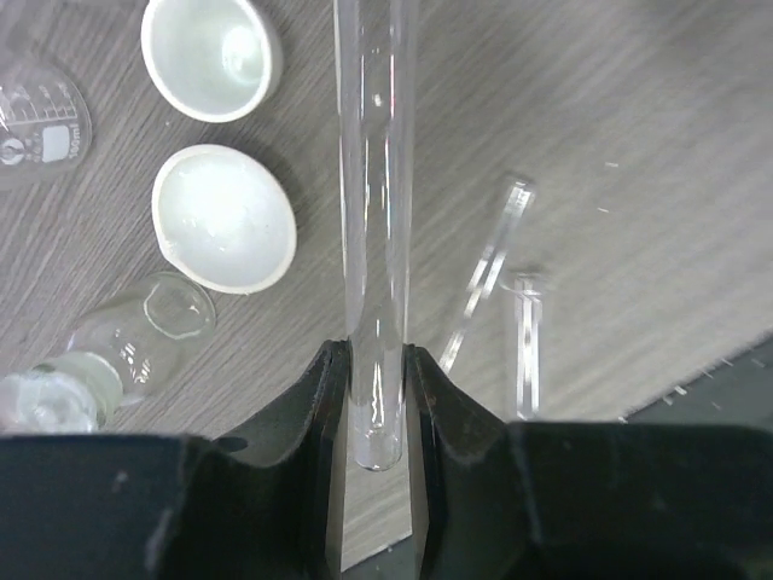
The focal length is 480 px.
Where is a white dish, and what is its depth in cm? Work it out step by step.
Location: (224, 220)
Edge pixels: (224, 148), (224, 291)
Size in the image = 291 - 148 = 143 px
True size ≈ 6.3 cm
Depth = focal length · true size / size in the image = 480 · 6.3 / 143 = 21.1 cm
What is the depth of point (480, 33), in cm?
17.6
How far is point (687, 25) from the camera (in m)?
0.17
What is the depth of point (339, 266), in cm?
22.5
